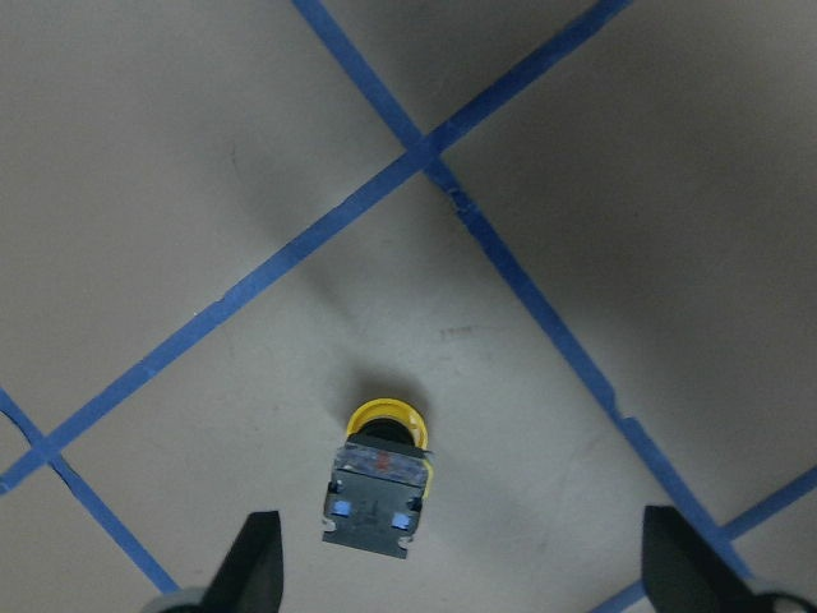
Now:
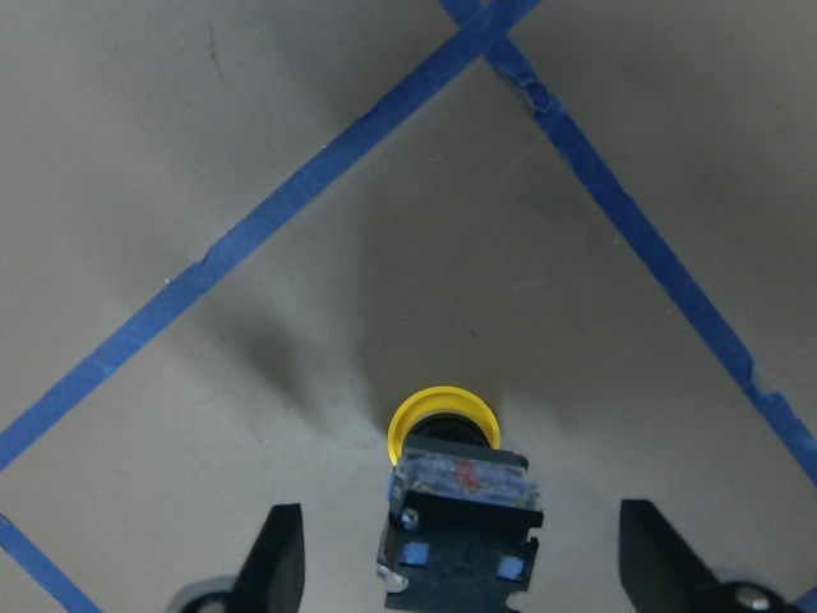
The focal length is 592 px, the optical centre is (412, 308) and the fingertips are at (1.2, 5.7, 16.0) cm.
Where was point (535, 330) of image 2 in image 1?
[454, 362]
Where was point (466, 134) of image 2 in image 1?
[408, 224]
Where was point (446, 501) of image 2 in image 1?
[363, 477]
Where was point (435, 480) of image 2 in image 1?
[358, 463]
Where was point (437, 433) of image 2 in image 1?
[374, 432]
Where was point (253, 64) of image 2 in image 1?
[261, 168]
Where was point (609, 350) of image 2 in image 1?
[508, 379]
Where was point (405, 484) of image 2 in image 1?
[339, 464]
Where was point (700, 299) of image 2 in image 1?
[575, 347]
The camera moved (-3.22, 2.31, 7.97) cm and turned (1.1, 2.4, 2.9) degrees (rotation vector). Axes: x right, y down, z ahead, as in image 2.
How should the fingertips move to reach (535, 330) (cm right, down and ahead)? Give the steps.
Match in image 1: (454, 362)
Lens distortion: small
With the camera's turn undone = (454, 362) rotated by (-1.1, -2.4, -2.9) degrees = (432, 372)
Shift in x = 432 - 535 = -103 px
Pixels from centre = 432 - 412 = 20 px
Depth = (focal length * move right - pixels from centre * move ahead) / shift = (592 * (-3.22) - 20 * 7.97) / (-103) = (-1906.24 - 159.4) / (-103) = -2065.64 / (-103) = 20.1 cm
Right of the camera = (x - centre x) * depth / focal length = (535 - 412) * 20.1 / 592 = 4.2 cm
Down from the camera = (y - centre y) * depth / focal length = (330 - 308) * 20.1 / 592 = 0.7 cm
Offset = (right, down, depth) - fingertips = (4.2, 0.7, 20.1) - (1.2, 5.7, 16.0) = (3.0, -5.0, 4.1) cm
Is that point where the fingertips would close? no
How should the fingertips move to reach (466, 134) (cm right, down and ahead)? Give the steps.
Match in image 1: (408, 224)
Lens distortion: small
With the camera's turn undone = (408, 224) rotated by (-1.1, -2.4, -2.9) degrees = (379, 236)
Shift in y = 236 - 134 = 102 px
Pixels from centre = 236 - 308 = -72 px
Depth = (focal length * move down - pixels from centre * move ahead) / shift = (592 * 2.31 - (-72) * 7.97) / 102 = (1367.52 - (-573.84)) / 102 = 1941.36 / 102 = 19.0 cm
Right of the camera = (x - centre x) * depth / focal length = (466 - 412) * 19.0 / 592 = 1.7 cm
Down from the camera = (y - centre y) * depth / focal length = (134 - 308) * 19.0 / 592 = -5.6 cm
Offset = (right, down, depth) - fingertips = (1.7, -5.6, 19.0) - (1.2, 5.7, 16.0) = (0.5, -11.3, 3.0) cm
Is that point where the fingertips would close? no
